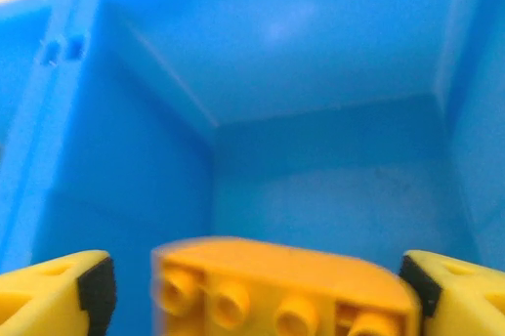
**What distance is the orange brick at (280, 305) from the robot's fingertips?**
18 millimeters

